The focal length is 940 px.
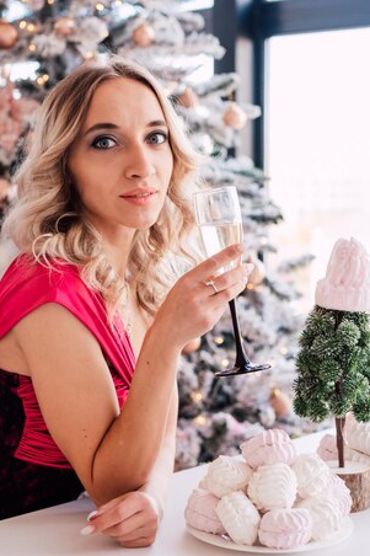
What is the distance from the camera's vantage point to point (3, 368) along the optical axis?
187cm

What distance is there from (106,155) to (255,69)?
2.39 meters

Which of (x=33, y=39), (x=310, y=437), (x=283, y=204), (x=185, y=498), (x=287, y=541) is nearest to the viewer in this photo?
(x=287, y=541)

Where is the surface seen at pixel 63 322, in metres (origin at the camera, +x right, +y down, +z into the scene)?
(-0.22, 0.08, 1.72)

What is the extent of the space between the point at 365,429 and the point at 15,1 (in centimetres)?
219

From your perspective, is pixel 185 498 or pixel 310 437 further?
pixel 310 437

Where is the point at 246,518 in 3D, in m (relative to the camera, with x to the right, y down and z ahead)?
(0.09, 0.34, 1.35)

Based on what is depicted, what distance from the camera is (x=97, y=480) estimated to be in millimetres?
1655

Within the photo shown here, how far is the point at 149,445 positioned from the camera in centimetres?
163

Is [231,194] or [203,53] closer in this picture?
[231,194]

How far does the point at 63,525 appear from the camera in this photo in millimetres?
1498

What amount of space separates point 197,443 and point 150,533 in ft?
6.20

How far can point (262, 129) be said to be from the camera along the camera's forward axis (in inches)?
164

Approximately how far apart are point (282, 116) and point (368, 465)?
9.03 feet

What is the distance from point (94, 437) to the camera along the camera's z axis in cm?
166

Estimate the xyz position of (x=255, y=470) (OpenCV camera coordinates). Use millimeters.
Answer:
(105, 287, 1411)

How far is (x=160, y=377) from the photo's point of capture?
5.31ft

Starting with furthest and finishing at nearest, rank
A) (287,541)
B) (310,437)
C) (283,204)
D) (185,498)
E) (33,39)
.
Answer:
(283,204)
(33,39)
(310,437)
(185,498)
(287,541)

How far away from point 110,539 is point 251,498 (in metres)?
0.23

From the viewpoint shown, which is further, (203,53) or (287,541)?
(203,53)

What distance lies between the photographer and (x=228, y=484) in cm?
139

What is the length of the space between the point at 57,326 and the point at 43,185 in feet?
1.28

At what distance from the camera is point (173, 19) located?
3.36 m
